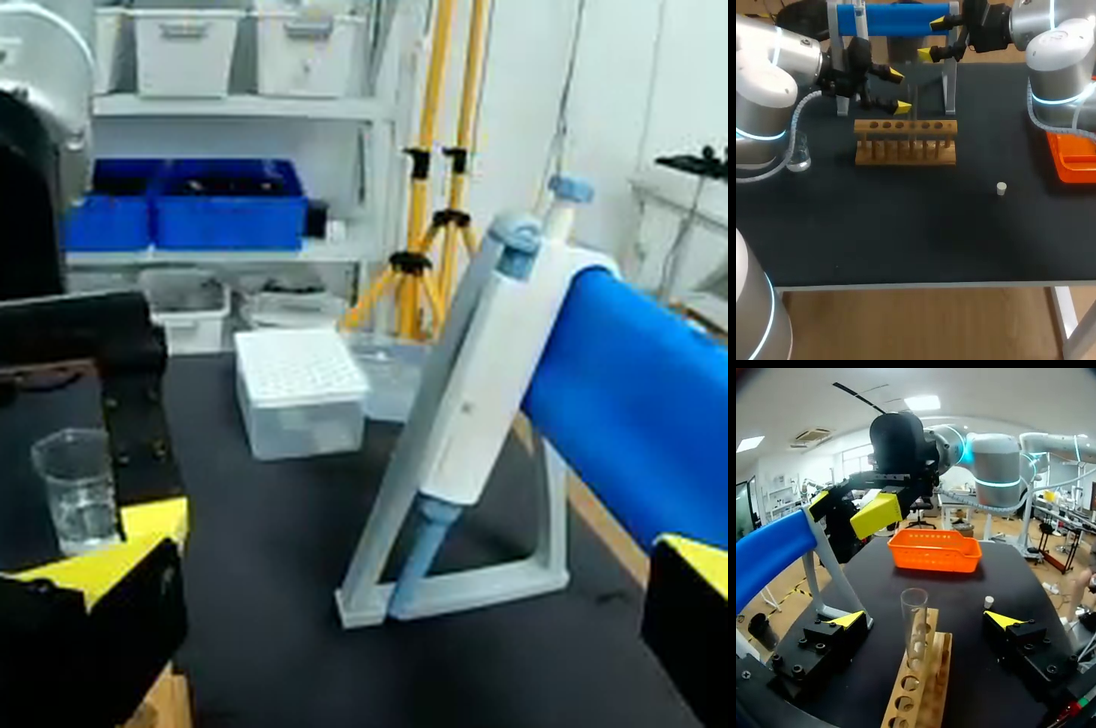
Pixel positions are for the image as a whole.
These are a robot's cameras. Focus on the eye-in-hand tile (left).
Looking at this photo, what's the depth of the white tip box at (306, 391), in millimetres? 553 millimetres from the camera.
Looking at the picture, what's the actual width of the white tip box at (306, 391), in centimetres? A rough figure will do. It measures about 11 centimetres.
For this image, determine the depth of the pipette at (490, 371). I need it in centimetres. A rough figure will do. 26 centimetres.
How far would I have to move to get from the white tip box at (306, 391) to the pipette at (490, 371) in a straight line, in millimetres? Looks like 321 millimetres.
